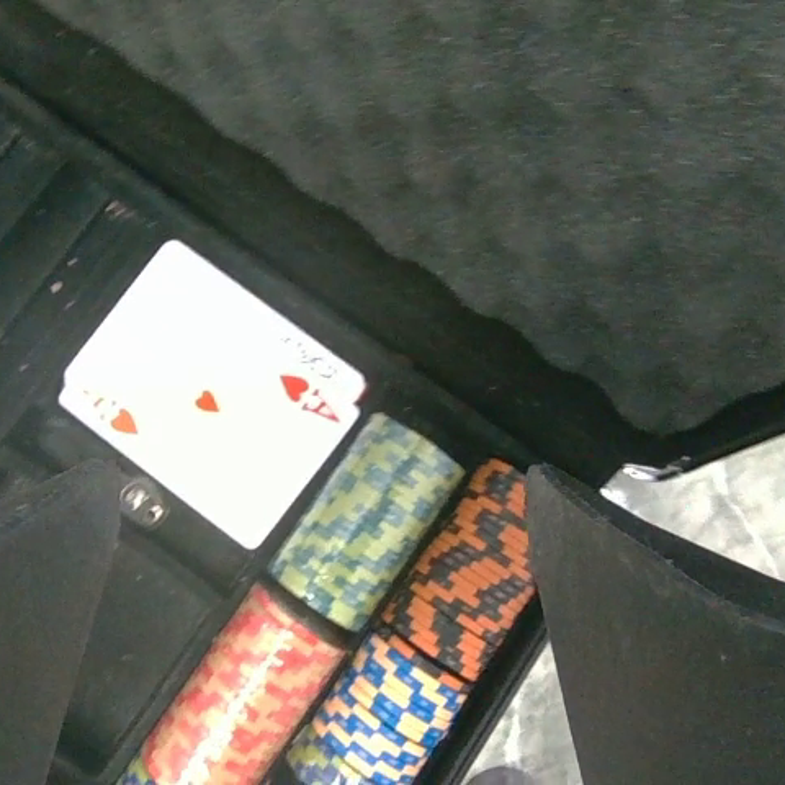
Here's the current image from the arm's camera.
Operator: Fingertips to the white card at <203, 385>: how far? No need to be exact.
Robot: 117 millimetres
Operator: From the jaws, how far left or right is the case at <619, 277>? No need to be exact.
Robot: right 86 millimetres
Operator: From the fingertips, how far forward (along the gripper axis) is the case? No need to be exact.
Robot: 78 millimetres
